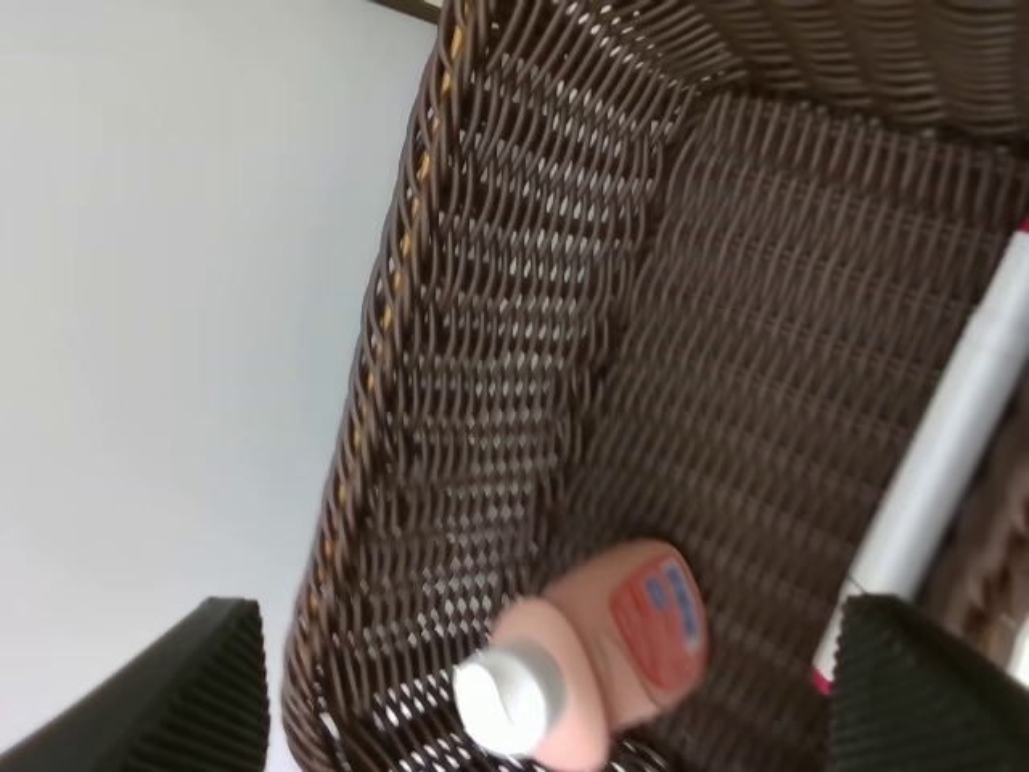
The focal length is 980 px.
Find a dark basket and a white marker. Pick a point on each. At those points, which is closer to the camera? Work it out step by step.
Dark basket: pixel (484, 404), depth ≈ 33.6 cm
White marker: pixel (949, 467), depth ≈ 28.4 cm
Compare the depths: 28.4 < 33.6
Closer: white marker
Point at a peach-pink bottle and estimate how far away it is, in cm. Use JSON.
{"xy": [619, 645], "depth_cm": 29.4}
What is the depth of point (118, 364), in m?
0.35
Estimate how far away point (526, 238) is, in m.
0.32
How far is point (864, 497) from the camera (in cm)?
31.3
